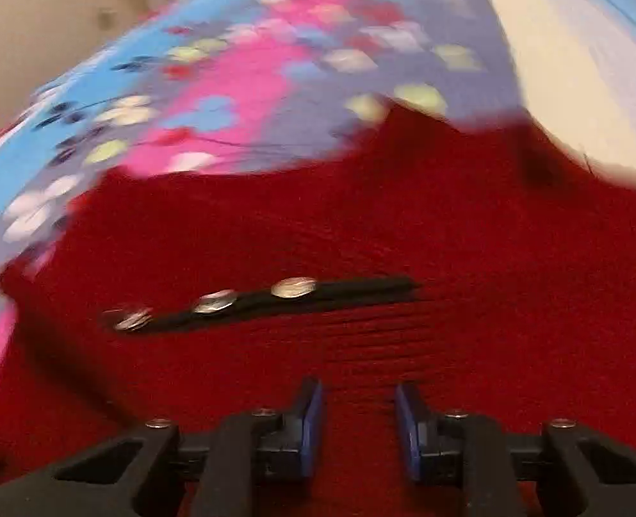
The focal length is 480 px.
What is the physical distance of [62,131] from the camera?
0.448 metres

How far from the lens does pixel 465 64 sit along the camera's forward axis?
43.6cm

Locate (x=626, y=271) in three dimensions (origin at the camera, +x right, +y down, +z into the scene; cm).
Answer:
(12.7, 0.4, 16.9)

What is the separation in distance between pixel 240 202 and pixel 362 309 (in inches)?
4.01

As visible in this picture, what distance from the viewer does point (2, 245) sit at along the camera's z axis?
31.7 cm

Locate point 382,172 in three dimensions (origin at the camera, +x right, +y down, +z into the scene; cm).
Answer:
(3.5, -4.8, 26.2)

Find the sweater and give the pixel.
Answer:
[492,300]

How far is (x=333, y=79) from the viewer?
43.2 centimetres

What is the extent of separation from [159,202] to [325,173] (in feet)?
0.306

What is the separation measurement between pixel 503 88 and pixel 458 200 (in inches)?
8.27

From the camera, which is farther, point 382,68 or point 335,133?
point 382,68

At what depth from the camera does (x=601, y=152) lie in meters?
0.304

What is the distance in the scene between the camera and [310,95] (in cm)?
41.4

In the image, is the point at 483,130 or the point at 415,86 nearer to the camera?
the point at 483,130

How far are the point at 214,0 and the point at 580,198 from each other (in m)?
0.790

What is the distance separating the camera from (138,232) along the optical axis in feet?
0.798

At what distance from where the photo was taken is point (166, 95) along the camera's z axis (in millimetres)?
468

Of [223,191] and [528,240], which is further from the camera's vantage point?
[223,191]
